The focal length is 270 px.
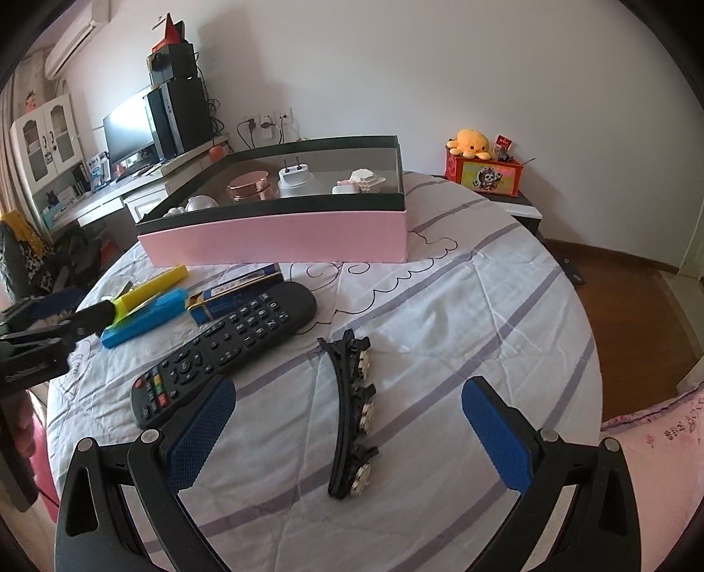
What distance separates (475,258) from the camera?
0.203 m

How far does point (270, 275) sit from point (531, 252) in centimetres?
22.6

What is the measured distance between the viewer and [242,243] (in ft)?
0.720

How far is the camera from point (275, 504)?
9.5cm

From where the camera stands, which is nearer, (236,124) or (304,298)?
(304,298)

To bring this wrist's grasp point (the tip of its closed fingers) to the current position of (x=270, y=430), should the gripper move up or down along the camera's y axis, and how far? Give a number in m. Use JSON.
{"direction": "down", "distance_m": 0.029}

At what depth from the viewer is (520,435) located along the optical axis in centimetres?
6.2

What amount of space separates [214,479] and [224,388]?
58mm

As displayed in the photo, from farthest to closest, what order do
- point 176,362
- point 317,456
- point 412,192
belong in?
point 412,192 > point 176,362 > point 317,456

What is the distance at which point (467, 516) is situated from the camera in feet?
0.264

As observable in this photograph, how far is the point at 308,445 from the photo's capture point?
0.383 ft

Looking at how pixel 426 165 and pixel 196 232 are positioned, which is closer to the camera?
pixel 196 232

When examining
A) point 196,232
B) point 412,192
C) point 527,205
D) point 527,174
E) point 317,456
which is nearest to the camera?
point 317,456

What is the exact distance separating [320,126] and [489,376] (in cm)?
129.0

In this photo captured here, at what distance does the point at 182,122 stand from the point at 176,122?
0.042 m

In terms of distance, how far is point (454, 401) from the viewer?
0.123 metres

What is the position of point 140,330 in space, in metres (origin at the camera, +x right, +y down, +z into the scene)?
(-0.173, 0.024, 0.179)

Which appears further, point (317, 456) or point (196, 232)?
point (196, 232)

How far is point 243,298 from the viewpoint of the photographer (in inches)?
7.46

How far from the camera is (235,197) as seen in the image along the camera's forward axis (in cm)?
24.8

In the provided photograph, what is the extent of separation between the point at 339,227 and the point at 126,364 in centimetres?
20.3

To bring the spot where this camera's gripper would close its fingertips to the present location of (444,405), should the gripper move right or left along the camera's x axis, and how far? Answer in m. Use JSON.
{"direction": "right", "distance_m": 0.048}

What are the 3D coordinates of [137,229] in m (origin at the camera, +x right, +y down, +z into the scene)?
(-0.226, -0.078, 0.223)

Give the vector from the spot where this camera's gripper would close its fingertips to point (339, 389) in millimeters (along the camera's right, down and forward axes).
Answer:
(-5, 7, 0)

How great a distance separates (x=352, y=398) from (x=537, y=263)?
0.194 metres

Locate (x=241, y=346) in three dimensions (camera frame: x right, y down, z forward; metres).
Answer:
(-0.062, 0.027, 0.152)

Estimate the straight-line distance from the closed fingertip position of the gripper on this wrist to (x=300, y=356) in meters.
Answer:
0.040
